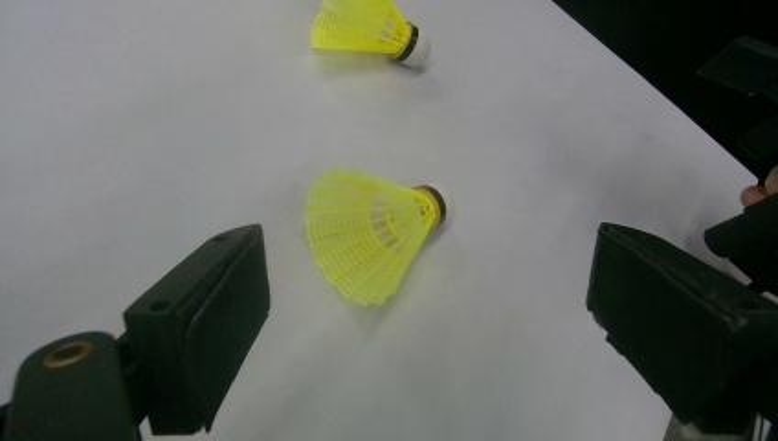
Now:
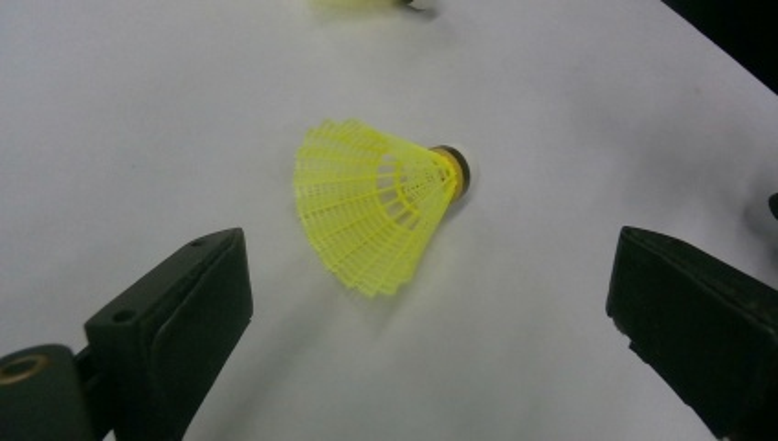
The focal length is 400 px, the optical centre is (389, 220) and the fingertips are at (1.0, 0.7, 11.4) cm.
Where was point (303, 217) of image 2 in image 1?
[311, 241]
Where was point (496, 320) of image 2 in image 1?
[469, 326]
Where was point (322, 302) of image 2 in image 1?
[324, 310]
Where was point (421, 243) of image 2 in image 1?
[405, 264]
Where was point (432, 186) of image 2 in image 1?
[415, 219]
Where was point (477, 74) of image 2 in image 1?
[457, 123]
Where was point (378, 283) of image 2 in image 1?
[370, 295]
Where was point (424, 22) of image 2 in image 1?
[413, 77]
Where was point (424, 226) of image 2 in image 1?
[408, 250]
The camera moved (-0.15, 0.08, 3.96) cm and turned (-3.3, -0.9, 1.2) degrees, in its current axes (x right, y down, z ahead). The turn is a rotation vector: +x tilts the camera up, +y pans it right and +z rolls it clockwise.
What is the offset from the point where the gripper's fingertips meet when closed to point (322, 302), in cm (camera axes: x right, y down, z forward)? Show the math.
In image 1: (324, 310)
Lens distortion: small
With the camera's turn undone = (324, 310) rotated by (3.3, 0.9, -1.2) degrees = (333, 287)
Parallax in y = 287 - 302 = -15 px
Pixels from centre = 287 - 220 = 67 px
Depth = (focal length × move down - pixels from centre × move ahead) / parallax = (400 × 0.08 - 67 × 3.96) / (-15) = (32 - 265.32) / (-15) = -233.32 / (-15) = 15.6 cm
Right of the camera = (x - centre x) × depth / focal length = (322 - 389) × 15.6 / 400 = -2.6 cm
Down from the camera = (y - centre y) × depth / focal length = (302 - 220) × 15.6 / 400 = 3.2 cm
Offset = (right, down, depth) - fingertips = (-2.6, 3.2, 15.6) - (1.0, 0.7, 11.4) = (-3.6, 2.5, 4.2) cm
Between the fingers? no
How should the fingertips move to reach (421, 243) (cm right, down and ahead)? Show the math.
In image 1: (405, 264)
Lens distortion: small
With the camera's turn undone = (405, 264) rotated by (3.3, 0.9, -1.2) degrees = (412, 240)
Parallax in x = 412 - 421 = -9 px, too small to triangulate
Depth ≈ 15.4 cm
Right of the camera = (x - centre x) × depth / focal length = (421 - 389) × 15.4 / 400 = 1.2 cm
Down from the camera = (y - centre y) × depth / focal length = (243 - 220) × 15.4 / 400 = 0.9 cm
Offset = (right, down, depth) - fingertips = (1.2, 0.9, 15.4) - (1.0, 0.7, 11.4) = (0.2, 0.2, 4.0) cm
Between the fingers? no
